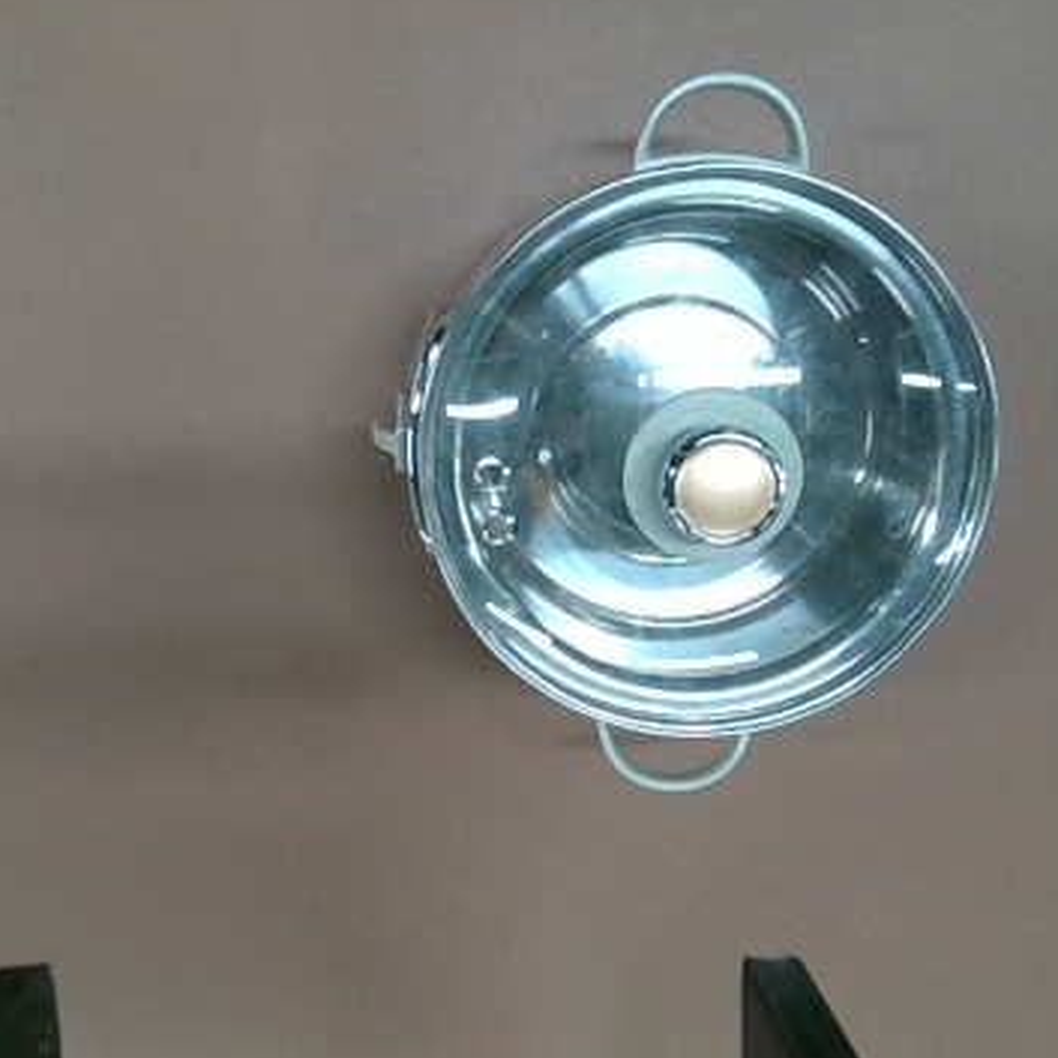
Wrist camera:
Which half of the frame is the worse place to drop a tool that must not touch the part of the pot at [693, 433], left or right?
[A] left
[B] right
Answer:
B
Should the camera pan left to bring the pot at [693, 433] to the centre of the shot?
[A] no
[B] yes
Answer:
A
